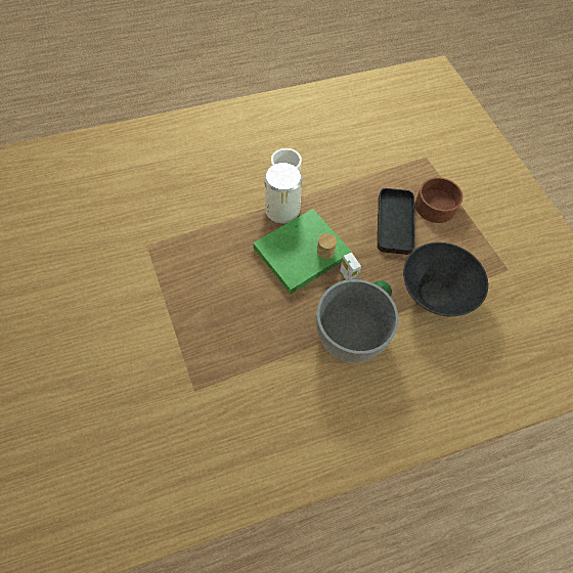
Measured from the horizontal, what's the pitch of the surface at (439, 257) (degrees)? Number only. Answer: 54
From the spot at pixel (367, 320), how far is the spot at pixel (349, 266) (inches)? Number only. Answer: 4
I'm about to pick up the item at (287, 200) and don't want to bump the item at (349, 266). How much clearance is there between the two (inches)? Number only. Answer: 6
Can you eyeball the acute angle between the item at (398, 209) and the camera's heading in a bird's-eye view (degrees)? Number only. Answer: 4
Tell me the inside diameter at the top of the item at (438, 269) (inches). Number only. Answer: 6
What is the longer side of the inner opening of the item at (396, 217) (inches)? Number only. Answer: 6
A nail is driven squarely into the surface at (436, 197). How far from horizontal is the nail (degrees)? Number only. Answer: 90
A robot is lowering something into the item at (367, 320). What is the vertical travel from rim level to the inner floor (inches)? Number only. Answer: 3
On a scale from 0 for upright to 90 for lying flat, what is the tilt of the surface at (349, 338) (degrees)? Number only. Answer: 90
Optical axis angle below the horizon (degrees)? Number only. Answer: 62
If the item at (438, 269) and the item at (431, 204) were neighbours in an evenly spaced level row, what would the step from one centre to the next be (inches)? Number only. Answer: 9
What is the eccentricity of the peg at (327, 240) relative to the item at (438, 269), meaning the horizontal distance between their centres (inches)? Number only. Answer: 9
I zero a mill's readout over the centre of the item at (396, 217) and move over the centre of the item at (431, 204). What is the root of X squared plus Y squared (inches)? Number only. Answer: 4
